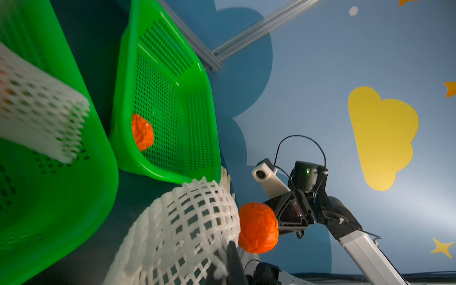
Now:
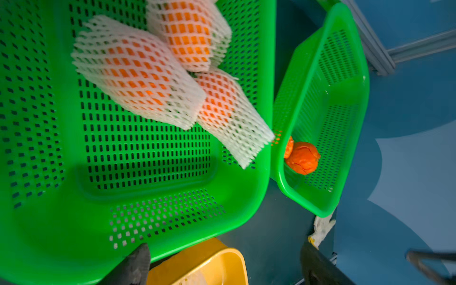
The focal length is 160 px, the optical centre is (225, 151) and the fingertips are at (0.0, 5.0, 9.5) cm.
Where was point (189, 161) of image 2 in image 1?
out of view
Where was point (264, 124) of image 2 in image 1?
[59, 83]
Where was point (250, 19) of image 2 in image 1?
out of view
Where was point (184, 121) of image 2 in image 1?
out of view
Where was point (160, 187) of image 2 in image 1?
out of view
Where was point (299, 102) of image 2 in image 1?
[127, 79]
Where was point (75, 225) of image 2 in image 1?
out of view
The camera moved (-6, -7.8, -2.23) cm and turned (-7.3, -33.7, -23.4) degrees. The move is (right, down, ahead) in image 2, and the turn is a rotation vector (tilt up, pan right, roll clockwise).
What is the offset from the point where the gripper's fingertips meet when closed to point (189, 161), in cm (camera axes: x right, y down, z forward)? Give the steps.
Same point in image 1: out of view, so can't triangulate
Estimated depth ≈ 26.2 cm
Right of the camera ≈ -5.8 cm
Down from the camera ≈ 1.5 cm
From the fingertips = (right, down, depth) - fingertips = (-5.8, 1.5, 26.2) - (0.0, 5.0, 9.5) = (-5.8, -3.5, 16.7) cm
If I closed now, would that point be between the fingertips? no
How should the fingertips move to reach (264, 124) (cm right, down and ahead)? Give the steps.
Same point in image 1: (59, 83)
Lens distortion: small
Corrected for the turn = (59, 83) rotated by (7.3, 33.7, 23.4) degrees = (215, 48)
Shift in y = 48 - 124 = -76 px
Pixels from centre = 48 - 151 = -103 px
Depth = (focal length * move down - pixels from centre * move ahead) / shift = (160 * (-7.8) - (-103) * (-2.23)) / (-76) = (-1248 - 229.69) / (-76) = -1477.69 / (-76) = 19.4 cm
Right of the camera ≈ 4.8 cm
Down from the camera ≈ -3.1 cm
From the fingertips = (right, down, depth) - fingertips = (4.8, -3.1, 19.4) - (0.0, 5.0, 9.5) = (4.8, -8.1, 9.9) cm
If I closed now, would that point be between the fingertips? no
